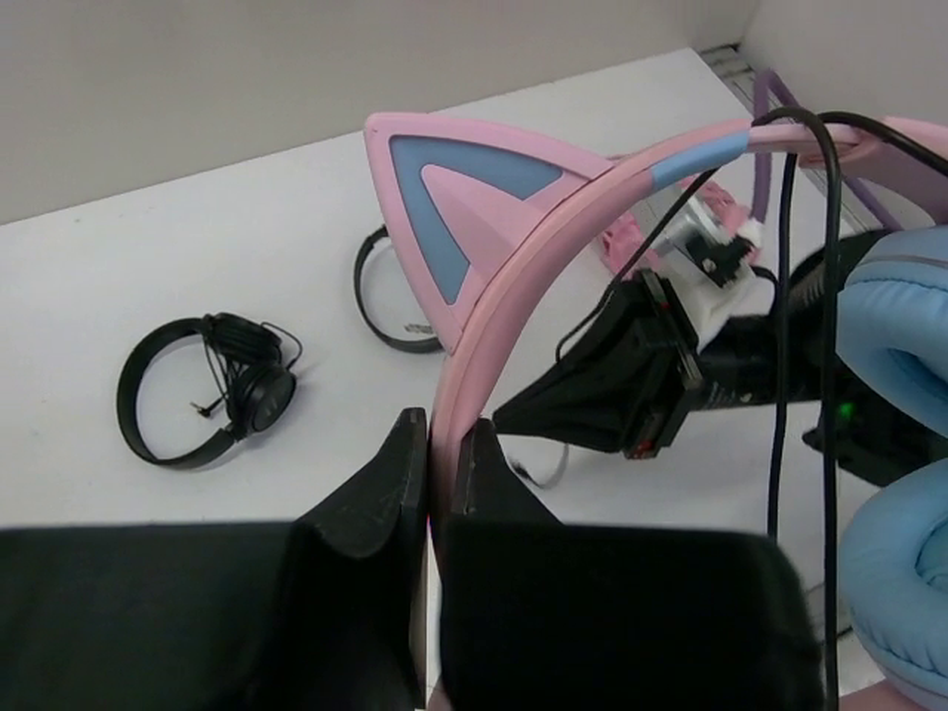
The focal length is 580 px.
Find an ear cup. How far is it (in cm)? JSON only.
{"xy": [893, 299], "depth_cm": 14.1}
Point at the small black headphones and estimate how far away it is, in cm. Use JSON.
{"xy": [255, 381], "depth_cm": 52.4}
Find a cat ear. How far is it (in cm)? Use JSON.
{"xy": [465, 185], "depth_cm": 12.0}
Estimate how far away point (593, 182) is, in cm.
11.8
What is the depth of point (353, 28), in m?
0.635
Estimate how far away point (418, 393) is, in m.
0.595
